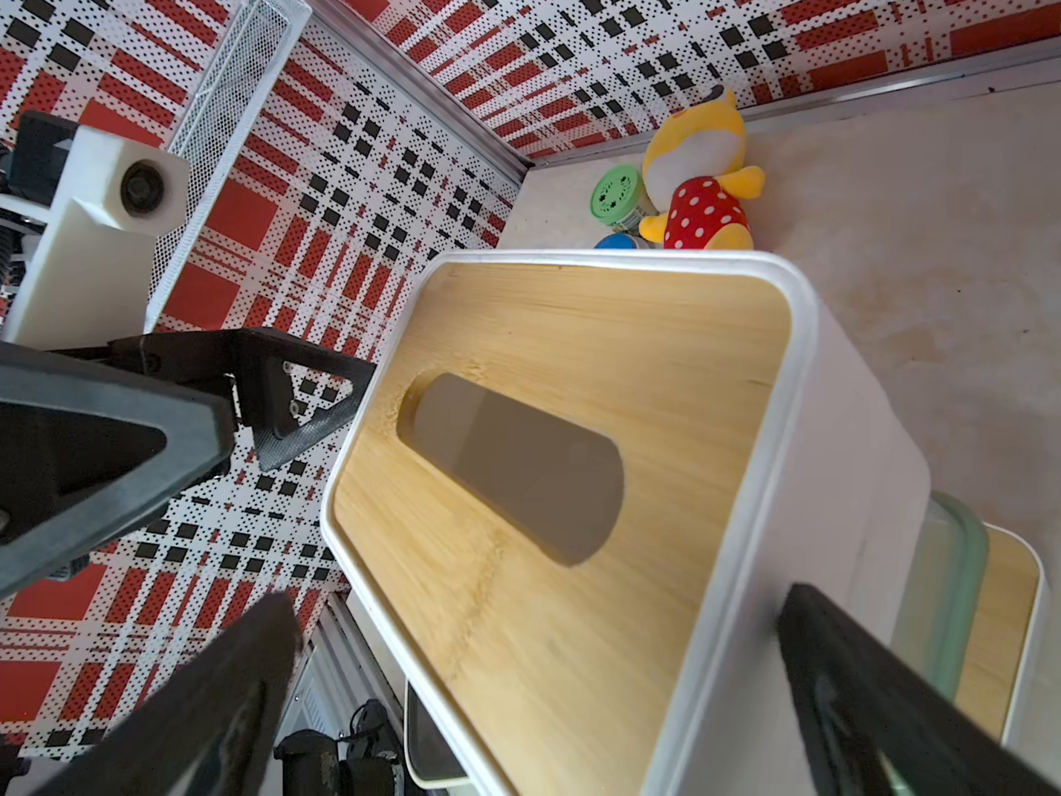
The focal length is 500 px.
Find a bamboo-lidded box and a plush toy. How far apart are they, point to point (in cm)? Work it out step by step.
Bamboo-lidded box: at (628, 447), depth ≈ 11.9 cm
Plush toy: at (697, 175), depth ≈ 47.8 cm
Difference in the image plane ≈ 22.2 cm
Depth difference = 47.8 - 11.9 = 35.9 cm
Total distance = √(difference in the image plane² + depth difference²) = √(22.2² + 35.9²) = 42.2 cm
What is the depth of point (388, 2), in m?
0.649
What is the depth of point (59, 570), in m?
0.148
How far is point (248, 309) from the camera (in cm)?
68.8
